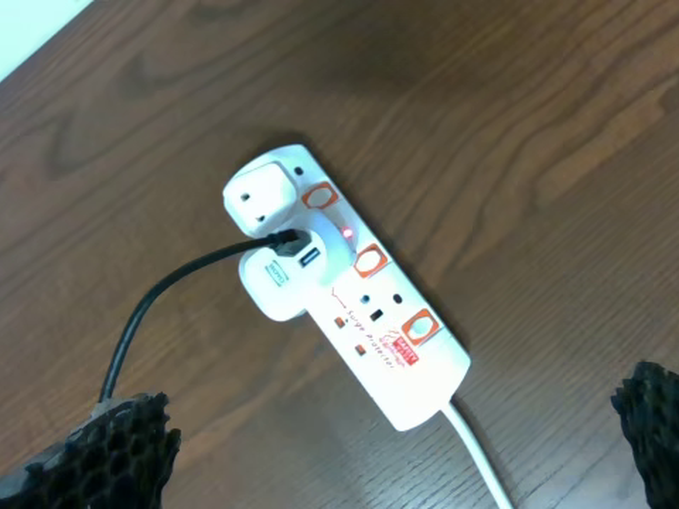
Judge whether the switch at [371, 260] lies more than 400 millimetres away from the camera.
No.

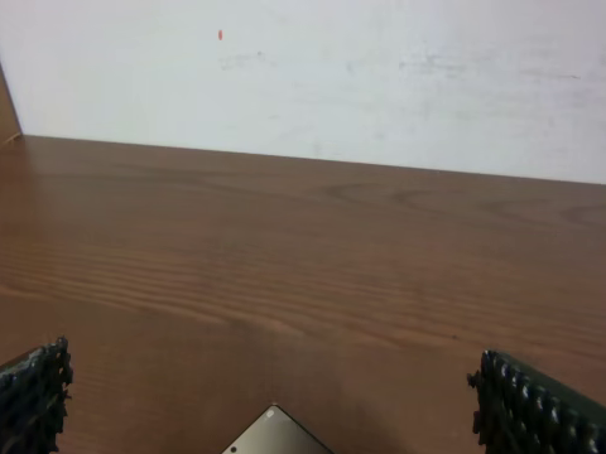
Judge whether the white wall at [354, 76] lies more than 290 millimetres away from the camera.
Yes.

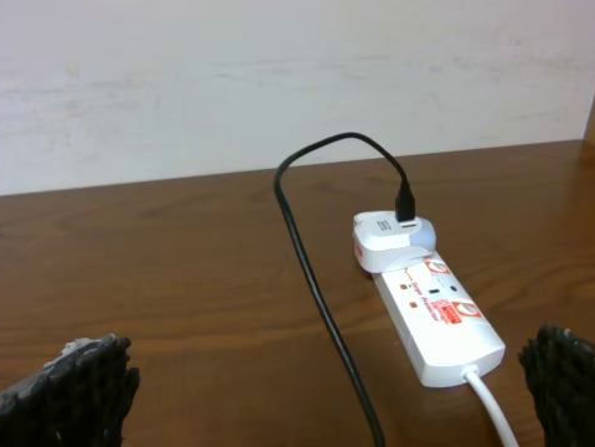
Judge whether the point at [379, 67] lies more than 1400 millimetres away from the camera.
No.

